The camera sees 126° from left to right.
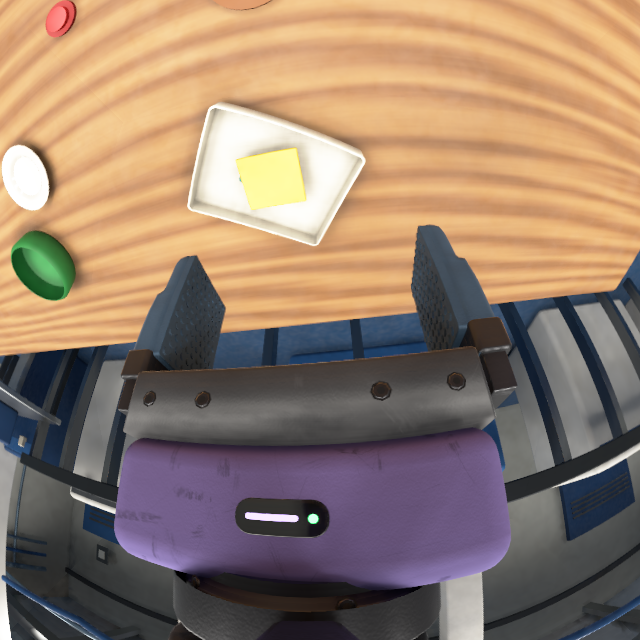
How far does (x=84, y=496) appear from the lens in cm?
147.6

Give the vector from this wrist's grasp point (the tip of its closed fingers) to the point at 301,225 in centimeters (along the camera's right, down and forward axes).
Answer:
(-2.0, -10.6, 25.3)

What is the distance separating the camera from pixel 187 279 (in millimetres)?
111

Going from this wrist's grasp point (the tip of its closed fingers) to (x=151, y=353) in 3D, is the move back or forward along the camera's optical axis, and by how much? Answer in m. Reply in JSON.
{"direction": "back", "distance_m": 0.042}

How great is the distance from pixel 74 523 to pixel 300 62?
7018mm

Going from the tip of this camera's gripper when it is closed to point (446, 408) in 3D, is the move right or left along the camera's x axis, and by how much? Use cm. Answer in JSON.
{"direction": "right", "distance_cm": 3.2}

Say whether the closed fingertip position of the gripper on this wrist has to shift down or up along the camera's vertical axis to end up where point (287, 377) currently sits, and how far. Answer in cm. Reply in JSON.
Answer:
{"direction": "down", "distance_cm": 3.6}

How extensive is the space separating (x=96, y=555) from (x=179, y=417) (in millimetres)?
6117

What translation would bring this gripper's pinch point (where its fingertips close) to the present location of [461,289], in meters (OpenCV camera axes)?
(0.050, 0.013, -0.045)

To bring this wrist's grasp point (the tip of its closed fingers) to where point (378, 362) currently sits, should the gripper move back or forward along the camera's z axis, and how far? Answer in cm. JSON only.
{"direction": "back", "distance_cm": 6.2}

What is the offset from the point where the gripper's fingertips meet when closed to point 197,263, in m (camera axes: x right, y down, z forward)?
(-0.049, -0.003, -0.009)

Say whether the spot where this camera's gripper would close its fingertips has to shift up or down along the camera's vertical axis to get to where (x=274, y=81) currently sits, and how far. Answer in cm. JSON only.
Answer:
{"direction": "up", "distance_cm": 22.8}

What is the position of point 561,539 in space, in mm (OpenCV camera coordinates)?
(3491, 3173, 2294)

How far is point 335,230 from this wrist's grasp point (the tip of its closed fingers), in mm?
286

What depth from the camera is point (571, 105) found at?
204mm

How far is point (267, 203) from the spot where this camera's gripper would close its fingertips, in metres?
0.237

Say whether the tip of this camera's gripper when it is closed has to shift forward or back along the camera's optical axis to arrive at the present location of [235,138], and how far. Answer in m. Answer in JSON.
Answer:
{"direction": "forward", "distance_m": 0.150}

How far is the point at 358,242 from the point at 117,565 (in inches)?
236.36

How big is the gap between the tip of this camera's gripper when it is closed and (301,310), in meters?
0.402

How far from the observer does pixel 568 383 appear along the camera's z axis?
1495 millimetres
